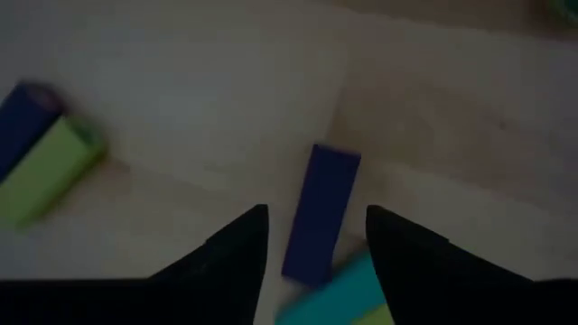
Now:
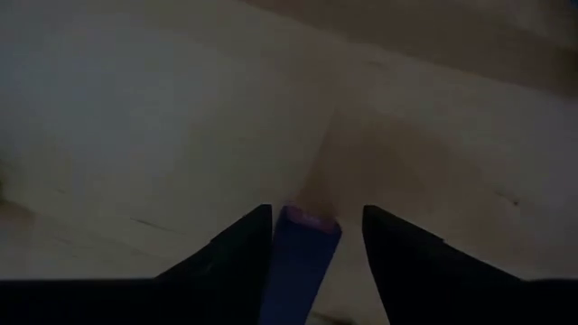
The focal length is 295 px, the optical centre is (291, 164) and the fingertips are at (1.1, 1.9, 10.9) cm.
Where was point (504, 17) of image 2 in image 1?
out of view
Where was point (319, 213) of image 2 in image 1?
[343, 145]
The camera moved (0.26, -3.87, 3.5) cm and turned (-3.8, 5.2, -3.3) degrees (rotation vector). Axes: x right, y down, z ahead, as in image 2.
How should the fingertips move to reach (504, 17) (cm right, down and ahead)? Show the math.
Same point in image 1: out of view, so can't triangulate
Depth by eye ≈ 10.1 cm
Right of the camera = (x - centre x) * depth / focal length = (504 - 291) * 10.1 / 295 = 7.3 cm
Down from the camera = (y - centre y) * depth / focal length = (17 - 164) * 10.1 / 295 = -5.0 cm
From the fingertips = (right, down, depth) - fingertips = (7.3, -5.0, 10.1) - (1.1, 1.9, 10.9) = (6.2, -6.9, -0.8) cm
Between the fingers? no
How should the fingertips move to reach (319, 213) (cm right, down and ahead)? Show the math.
Same point in image 1: (343, 145)
Lens distortion: small
Corrected for the turn = (343, 145) rotated by (3.8, -5.2, 3.3) degrees = (318, 128)
Shift in y = 128 - 213 = -85 px
Pixels from centre = 128 - 164 = -36 px
Depth = (focal length * move down - pixels from centre * move ahead) / shift = (295 * (-3.87) - (-36) * 3.5) / (-85) = (-1141.65 - (-126)) / (-85) = -1015.65 / (-85) = 11.9 cm
Right of the camera = (x - centre x) * depth / focal length = (319 - 291) * 11.9 / 295 = 1.1 cm
Down from the camera = (y - centre y) * depth / focal length = (213 - 164) * 11.9 / 295 = 2.0 cm
From the fingertips = (right, down, depth) - fingertips = (1.1, 2.0, 11.9) - (1.1, 1.9, 10.9) = (0.0, 0.1, 1.0) cm
Between the fingers? maybe
